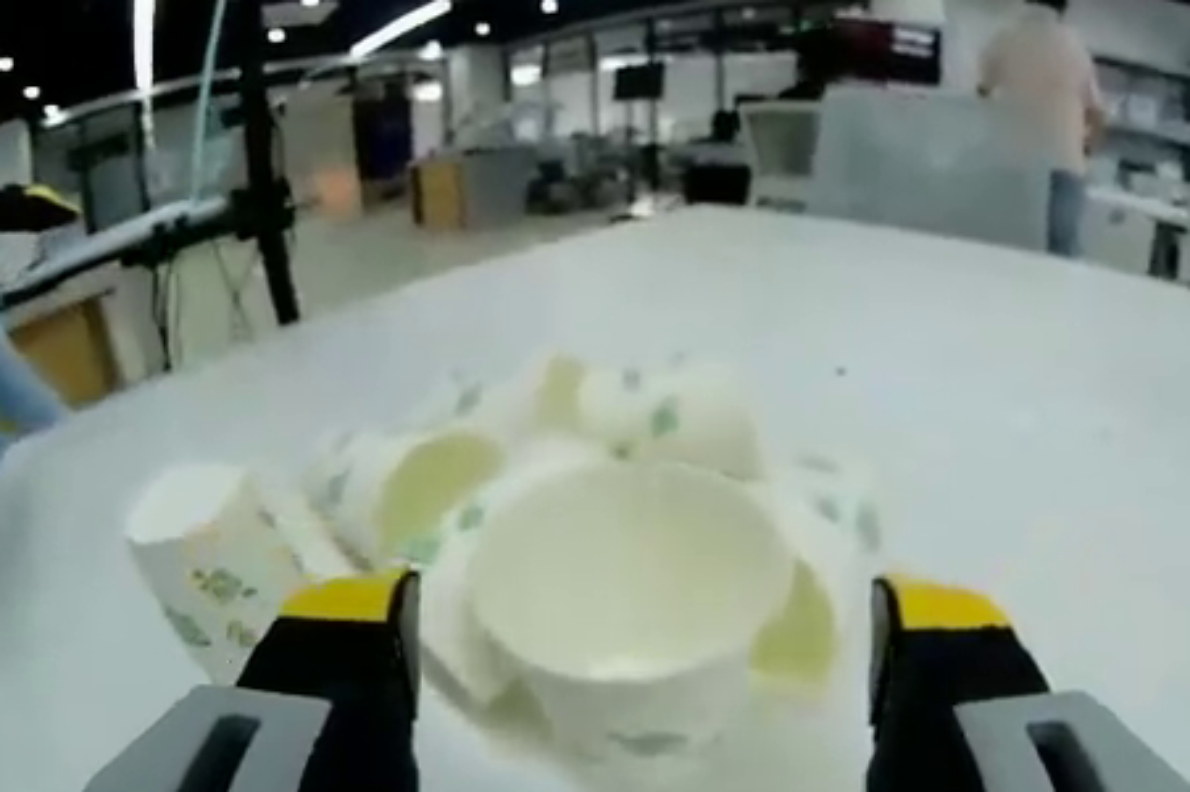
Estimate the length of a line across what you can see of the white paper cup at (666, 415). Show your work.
Actual size ≈ 7.6 cm
Edge pixels: (581, 409), (754, 423)
Size in the image = sqrt((754 - 581)^2 + (423 - 409)^2) = 174 px
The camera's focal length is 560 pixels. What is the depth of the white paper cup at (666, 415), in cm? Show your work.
Depth = focal length * actual size / size in the image = 560 * 7.6 / 174 = 24.5 cm
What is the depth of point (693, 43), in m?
5.236
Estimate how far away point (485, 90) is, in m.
5.324
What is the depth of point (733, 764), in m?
0.131
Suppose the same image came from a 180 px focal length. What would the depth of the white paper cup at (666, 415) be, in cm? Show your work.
Depth = focal length * actual size / size in the image = 180 * 7.6 / 174 = 7.9 cm
